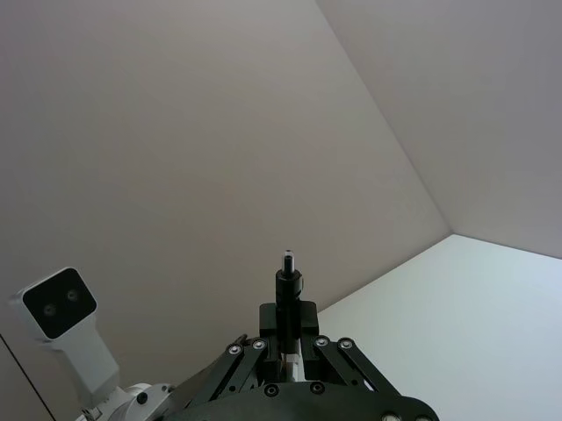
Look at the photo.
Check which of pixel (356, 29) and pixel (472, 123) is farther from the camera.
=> I think pixel (356, 29).
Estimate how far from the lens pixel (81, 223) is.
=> 71.4 centimeters from the camera.
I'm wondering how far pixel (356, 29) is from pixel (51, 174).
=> About 67.3 centimeters, straight-line.
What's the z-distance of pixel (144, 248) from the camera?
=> I'd say 72.3 centimeters.
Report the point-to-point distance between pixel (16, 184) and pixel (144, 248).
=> About 29.0 centimeters.
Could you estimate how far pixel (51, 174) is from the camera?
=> It's about 70.8 centimeters away.
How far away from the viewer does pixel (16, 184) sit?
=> Depth: 70.3 centimeters.
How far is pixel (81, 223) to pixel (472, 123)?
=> Estimated: 73.4 centimeters.
